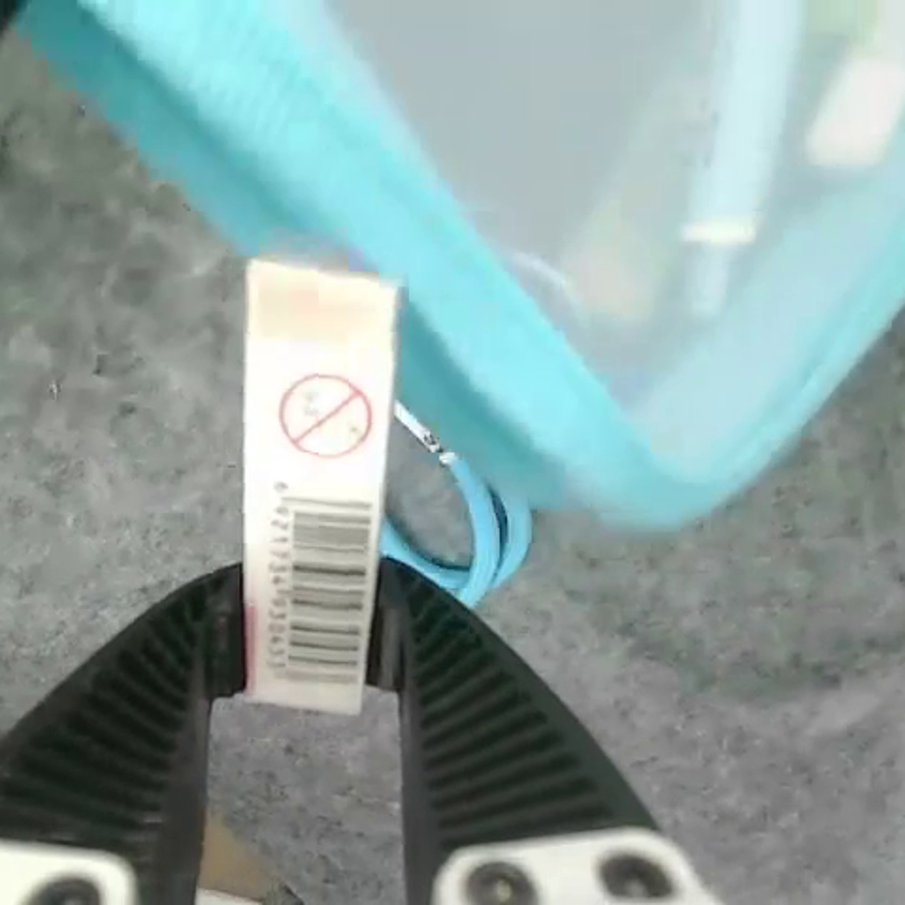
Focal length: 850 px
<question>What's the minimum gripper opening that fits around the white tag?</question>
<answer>~1.7 centimetres.</answer>
